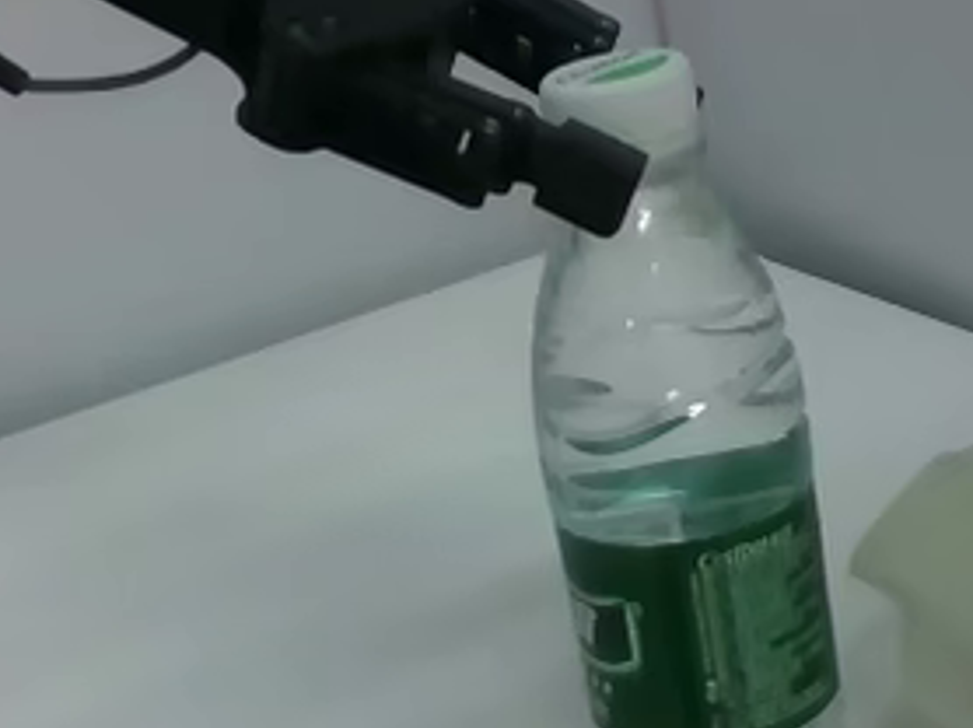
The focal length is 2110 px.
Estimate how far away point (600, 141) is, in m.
0.434
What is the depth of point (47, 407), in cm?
88.3
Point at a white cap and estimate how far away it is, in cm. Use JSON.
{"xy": [635, 96], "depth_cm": 43.5}
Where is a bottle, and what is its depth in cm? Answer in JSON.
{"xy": [673, 421], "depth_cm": 45.2}
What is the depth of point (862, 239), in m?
0.827
